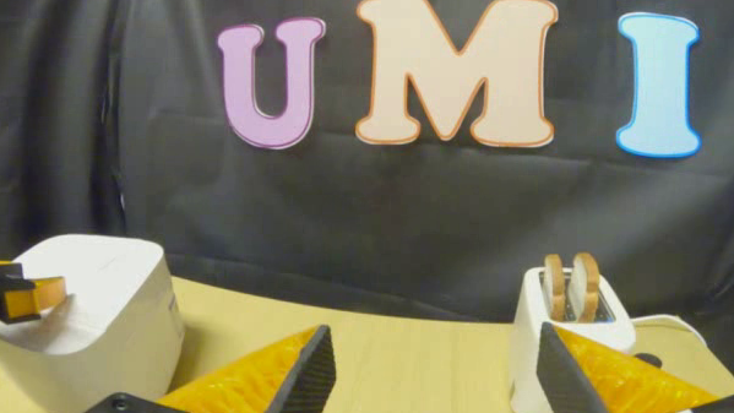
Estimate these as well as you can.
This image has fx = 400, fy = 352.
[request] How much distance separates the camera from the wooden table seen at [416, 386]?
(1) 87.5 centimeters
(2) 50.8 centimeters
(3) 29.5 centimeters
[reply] (2)
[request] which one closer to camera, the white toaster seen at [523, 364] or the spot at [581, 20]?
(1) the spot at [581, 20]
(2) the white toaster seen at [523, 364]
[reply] (2)
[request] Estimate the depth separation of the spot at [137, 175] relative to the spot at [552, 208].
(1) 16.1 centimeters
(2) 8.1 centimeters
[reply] (1)
